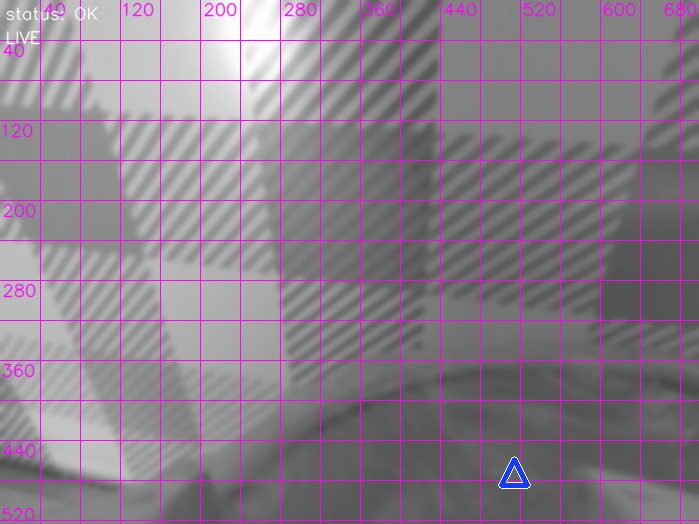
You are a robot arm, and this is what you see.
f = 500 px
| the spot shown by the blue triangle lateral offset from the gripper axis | Right 4 centimeters. |
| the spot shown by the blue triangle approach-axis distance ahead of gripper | 6 centimeters. |
